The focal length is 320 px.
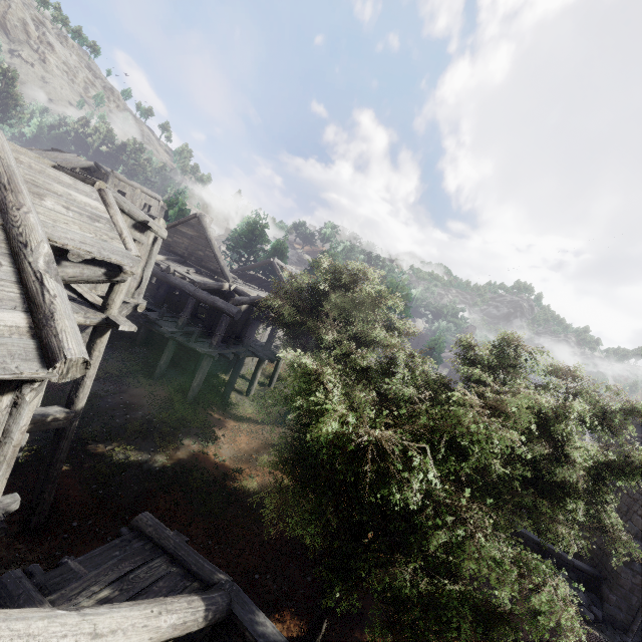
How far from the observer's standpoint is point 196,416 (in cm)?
1477

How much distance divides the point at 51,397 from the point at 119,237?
829cm

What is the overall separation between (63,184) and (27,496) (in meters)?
8.96

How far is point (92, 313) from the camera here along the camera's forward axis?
791cm

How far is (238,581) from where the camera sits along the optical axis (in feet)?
29.7

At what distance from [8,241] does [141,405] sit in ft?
33.4

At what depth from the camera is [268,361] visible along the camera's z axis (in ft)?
84.9

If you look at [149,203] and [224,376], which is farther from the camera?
[149,203]

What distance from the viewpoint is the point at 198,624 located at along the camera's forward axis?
450cm

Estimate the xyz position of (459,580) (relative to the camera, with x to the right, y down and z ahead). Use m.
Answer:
(2.68, 5.01, 6.20)

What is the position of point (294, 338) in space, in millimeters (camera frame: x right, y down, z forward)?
(-1191, 787, 14383)

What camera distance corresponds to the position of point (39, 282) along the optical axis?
518 cm

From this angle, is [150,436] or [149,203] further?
[149,203]

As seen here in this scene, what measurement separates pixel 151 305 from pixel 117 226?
11.8 m

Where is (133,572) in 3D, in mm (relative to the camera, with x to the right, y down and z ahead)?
(-3224, 4330, 5531)

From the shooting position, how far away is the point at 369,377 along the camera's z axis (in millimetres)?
9148

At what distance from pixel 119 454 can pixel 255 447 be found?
5631 millimetres

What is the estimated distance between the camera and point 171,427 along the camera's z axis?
13398mm

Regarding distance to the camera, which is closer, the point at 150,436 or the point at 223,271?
the point at 150,436

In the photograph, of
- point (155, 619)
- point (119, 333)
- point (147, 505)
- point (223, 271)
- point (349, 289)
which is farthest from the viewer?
point (119, 333)

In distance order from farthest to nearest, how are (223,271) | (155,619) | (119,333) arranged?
(119,333) → (223,271) → (155,619)

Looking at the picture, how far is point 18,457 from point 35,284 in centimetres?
810

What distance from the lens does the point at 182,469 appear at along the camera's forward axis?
12070mm
